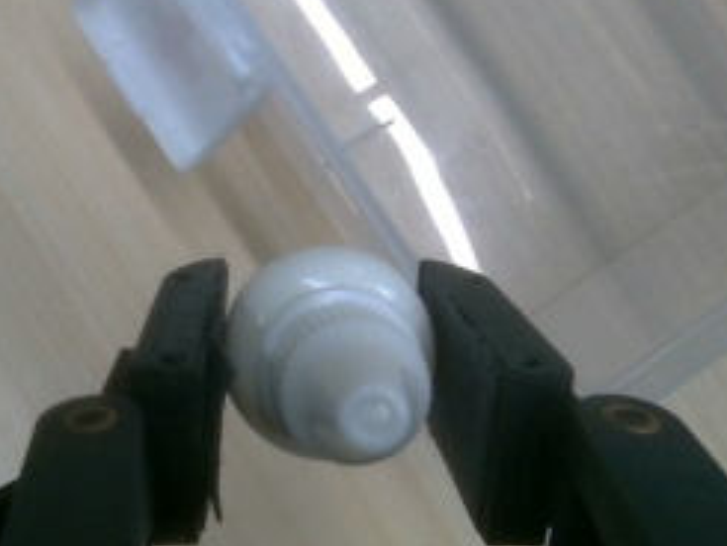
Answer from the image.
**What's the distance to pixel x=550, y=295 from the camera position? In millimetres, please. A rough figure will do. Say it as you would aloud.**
two hundred eighty-five millimetres

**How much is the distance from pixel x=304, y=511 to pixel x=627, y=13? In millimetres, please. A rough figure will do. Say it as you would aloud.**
two hundred forty-nine millimetres

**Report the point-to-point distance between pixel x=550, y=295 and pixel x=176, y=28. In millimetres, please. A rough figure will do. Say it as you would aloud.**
one hundred eighty-six millimetres

